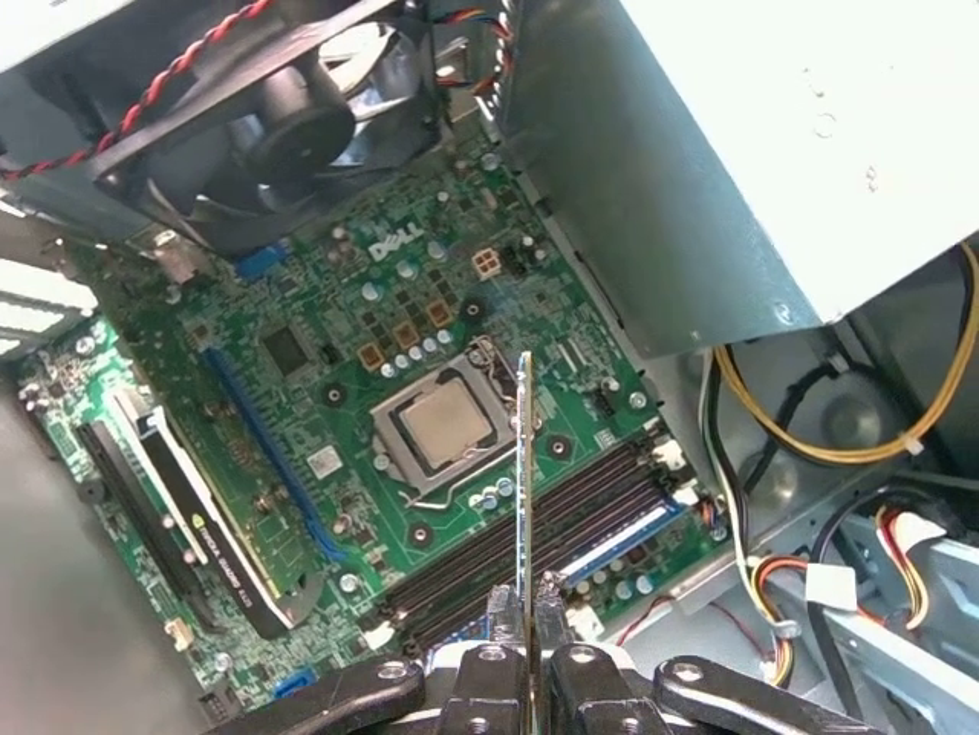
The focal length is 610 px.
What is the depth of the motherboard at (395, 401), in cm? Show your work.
Physical size ≈ 24.4 cm
Edge pixels: (127, 562), (585, 288)
Apparent size = √((585 − 127)² + (562 − 288)²) = 534 px
Distance from the camera = focal length × physical size / apparent size = 610 × 24.4 / 534 = 27.9 cm
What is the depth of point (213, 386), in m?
0.253
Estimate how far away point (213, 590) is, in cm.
27.3
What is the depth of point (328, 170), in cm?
21.9
